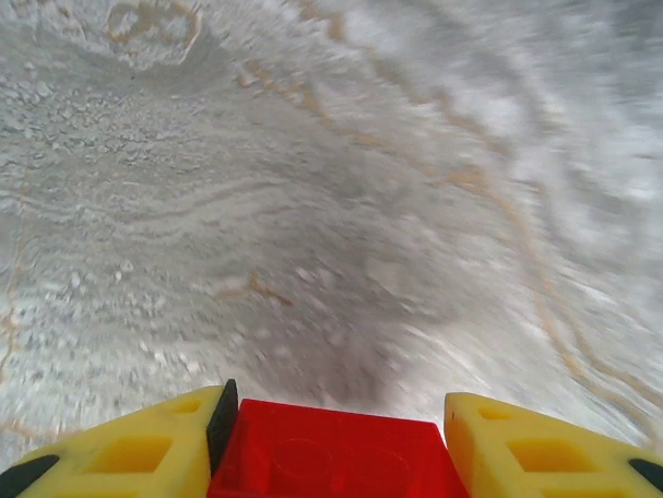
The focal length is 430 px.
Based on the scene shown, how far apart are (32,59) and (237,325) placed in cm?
8.3

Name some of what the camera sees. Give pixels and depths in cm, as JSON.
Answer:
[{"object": "red brick", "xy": [341, 466], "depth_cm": 8.0}]

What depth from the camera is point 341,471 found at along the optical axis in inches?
3.11

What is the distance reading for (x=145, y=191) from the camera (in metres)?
0.11

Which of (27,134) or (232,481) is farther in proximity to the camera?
(27,134)

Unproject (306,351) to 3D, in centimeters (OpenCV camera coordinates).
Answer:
(-0.7, 2.8, 11.8)

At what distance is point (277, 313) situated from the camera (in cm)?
11.6

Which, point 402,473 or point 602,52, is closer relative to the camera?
point 402,473

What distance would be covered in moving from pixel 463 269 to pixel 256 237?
0.06 metres

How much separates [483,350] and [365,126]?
0.07 m

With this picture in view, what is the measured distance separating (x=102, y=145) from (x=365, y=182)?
67 mm

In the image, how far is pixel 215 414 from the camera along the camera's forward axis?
77 millimetres

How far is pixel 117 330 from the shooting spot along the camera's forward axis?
0.376ft

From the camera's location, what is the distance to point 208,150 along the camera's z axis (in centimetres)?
10.9

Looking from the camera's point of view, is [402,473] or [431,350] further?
[431,350]

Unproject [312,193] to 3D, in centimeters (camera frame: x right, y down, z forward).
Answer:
(-0.5, -1.4, 11.2)

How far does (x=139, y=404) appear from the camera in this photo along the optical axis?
118 mm

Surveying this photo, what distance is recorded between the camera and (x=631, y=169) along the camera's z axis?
11.6 centimetres
